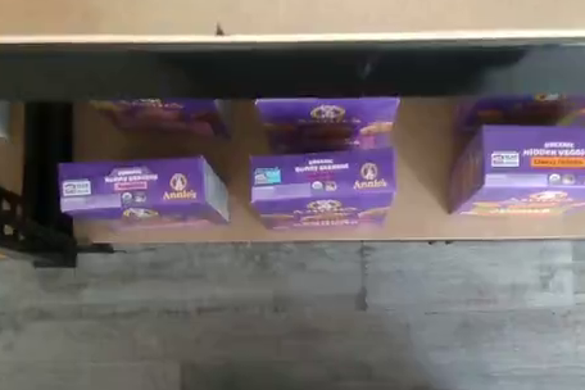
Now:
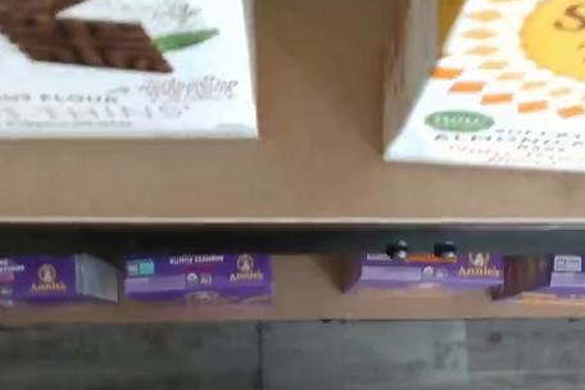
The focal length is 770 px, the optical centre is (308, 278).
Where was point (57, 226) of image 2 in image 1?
[306, 50]
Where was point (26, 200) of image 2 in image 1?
[282, 21]
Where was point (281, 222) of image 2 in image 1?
[527, 40]
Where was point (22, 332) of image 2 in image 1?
[134, 254]
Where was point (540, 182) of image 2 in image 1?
out of view
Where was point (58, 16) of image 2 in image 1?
out of view
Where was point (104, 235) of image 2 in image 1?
[341, 65]
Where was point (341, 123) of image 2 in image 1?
out of view
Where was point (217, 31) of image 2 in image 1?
out of view
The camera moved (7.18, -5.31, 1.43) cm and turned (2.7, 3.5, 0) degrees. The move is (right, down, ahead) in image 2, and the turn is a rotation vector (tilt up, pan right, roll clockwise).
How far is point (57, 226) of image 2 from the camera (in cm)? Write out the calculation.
Match in image 1: (306, 50)
Lens distortion: small
With the camera's turn undone = (306, 50) rotated by (-2.7, -3.5, 0) degrees = (259, 89)
Parallax in x = 259 − 57 = 202 px
Pixels from centre = 259 − 308 = -49 px
Depth = (focal length × move right − pixels from centre × move ahead) / parallax = (770 × 7.18 − (-49) × 1.43) / 202 = (5528.6 − (-70.07)) / 202 = 5598.67 / 202 = 27.7 cm
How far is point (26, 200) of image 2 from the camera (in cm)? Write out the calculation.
Match in image 1: (282, 21)
Lens distortion: small
With the camera's turn undone = (282, 21) rotated by (-2.7, -3.5, 0) degrees = (235, 60)
Parallax in x = 235 − 26 = 209 px
Pixels from centre = 235 − 308 = -73 px
Depth = (focal length × move right − pixels from centre × move ahead) / parallax = (770 × 7.18 − (-73) × 1.43) / 209 = (5528.6 − (-104.39)) / 209 = 5632.99 / 209 = 27.0 cm
